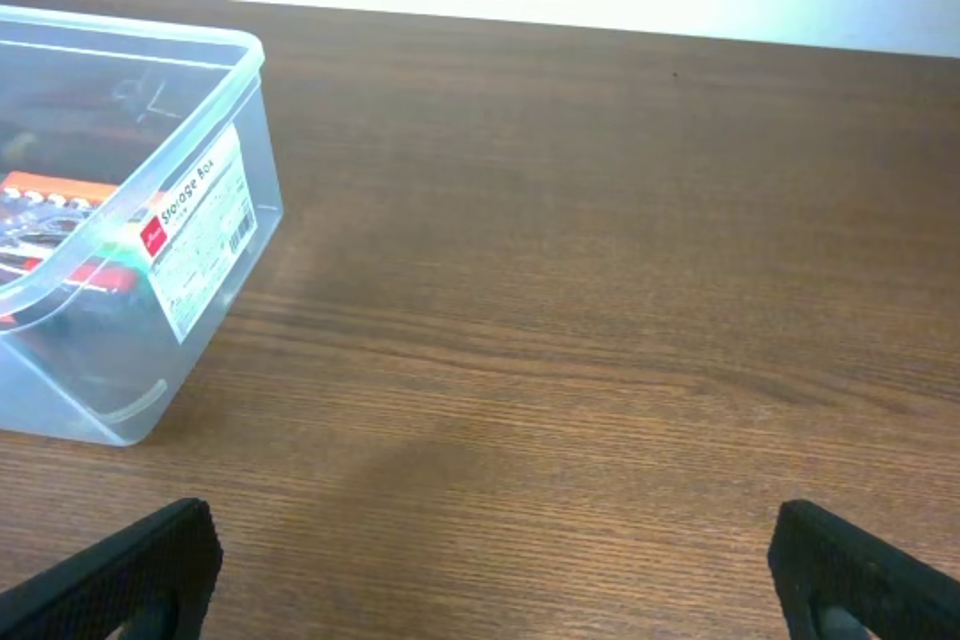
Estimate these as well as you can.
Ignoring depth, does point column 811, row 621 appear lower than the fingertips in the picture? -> yes
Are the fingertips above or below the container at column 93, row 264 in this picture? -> below
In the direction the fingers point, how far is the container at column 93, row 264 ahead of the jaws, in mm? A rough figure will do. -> 99 mm
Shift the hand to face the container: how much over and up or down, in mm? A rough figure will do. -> left: 127 mm, up: 12 mm
